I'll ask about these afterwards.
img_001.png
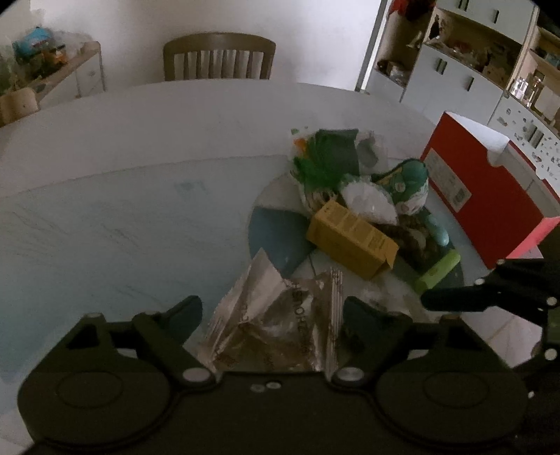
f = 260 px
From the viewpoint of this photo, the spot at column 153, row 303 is 180 millimeters away.
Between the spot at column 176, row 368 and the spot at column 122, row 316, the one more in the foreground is the spot at column 176, row 368.
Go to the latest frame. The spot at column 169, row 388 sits 50 millimeters from the camera.
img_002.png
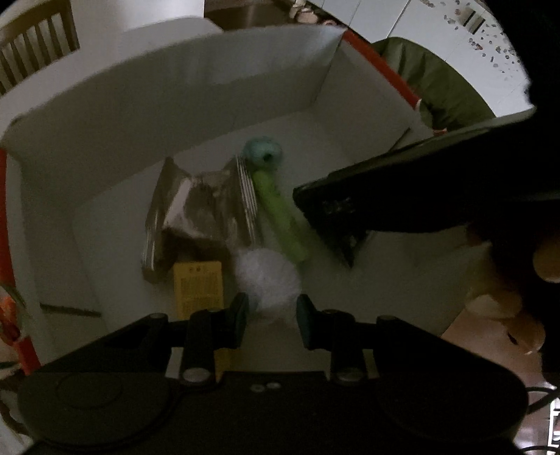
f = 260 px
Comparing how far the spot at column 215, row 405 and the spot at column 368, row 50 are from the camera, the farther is the spot at column 368, row 50.
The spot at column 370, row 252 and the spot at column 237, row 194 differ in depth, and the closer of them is the spot at column 237, row 194.
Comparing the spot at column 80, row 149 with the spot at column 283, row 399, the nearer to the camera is the spot at column 283, row 399.
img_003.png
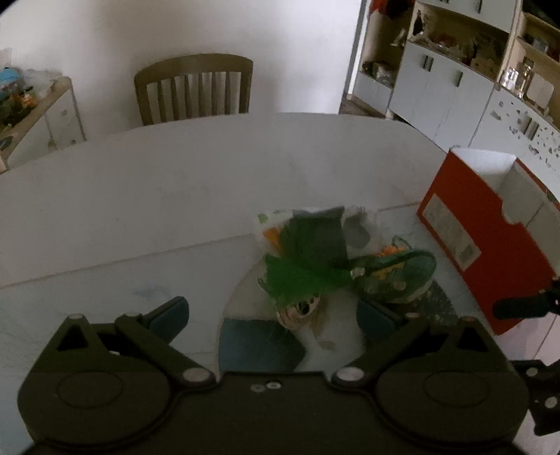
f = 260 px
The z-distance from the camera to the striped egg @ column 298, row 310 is 203 millimeters.
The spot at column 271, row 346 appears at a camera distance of 195 millimeters.
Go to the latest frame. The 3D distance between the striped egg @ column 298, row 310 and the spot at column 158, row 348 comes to 146 millimeters.
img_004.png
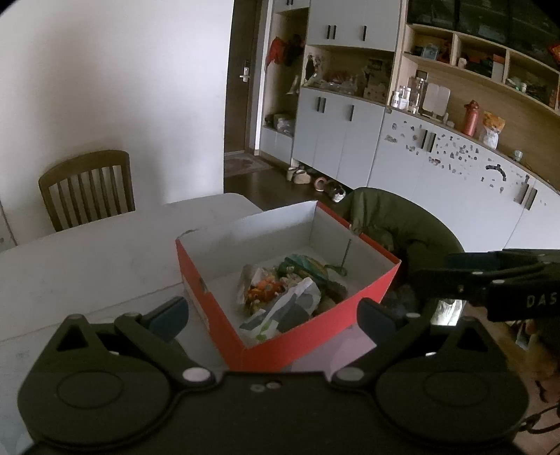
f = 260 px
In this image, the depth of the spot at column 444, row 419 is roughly 36 millimeters.
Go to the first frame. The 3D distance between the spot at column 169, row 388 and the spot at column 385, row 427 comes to 50 millimeters.
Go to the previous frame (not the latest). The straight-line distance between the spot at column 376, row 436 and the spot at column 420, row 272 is 197 millimeters.
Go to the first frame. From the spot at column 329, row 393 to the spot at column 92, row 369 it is 63 millimeters.
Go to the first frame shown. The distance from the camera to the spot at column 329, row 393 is 52 millimeters.
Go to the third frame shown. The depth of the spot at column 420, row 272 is 203 millimeters.
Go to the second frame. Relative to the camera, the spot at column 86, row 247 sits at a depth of 161 millimeters.
